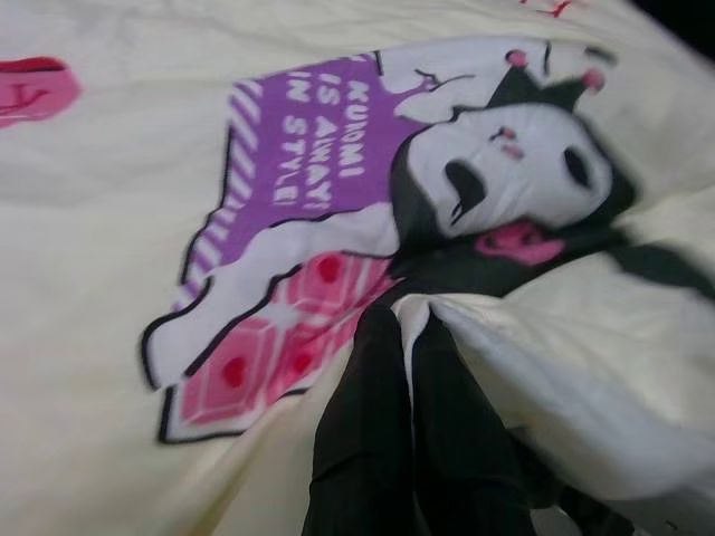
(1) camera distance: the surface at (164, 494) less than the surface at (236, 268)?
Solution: yes
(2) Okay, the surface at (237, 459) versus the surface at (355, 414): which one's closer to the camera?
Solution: the surface at (355, 414)
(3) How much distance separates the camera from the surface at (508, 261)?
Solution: about 16.7 cm
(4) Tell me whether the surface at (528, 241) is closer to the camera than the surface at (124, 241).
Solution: no
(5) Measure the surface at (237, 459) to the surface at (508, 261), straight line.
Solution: about 11.2 cm
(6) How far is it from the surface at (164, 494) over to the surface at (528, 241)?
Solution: about 15.1 cm
